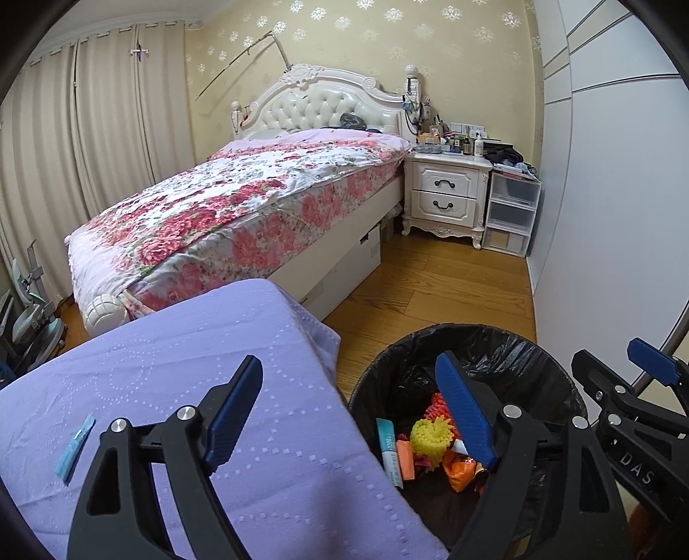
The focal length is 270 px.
From the lens, point (139, 405) is about 16.4 cm away.
The camera is separated from point (494, 296) by 117.8 cm.
From the viewpoint of this photo, point (315, 231) is 86.4 cm away.
The camera sees point (432, 98) at a depth of 144.2 cm.
Measured point to point, point (139, 405) and point (494, 296) are 136.7 cm apart.
Looking through the camera, point (365, 410) is about 26.2 cm away.
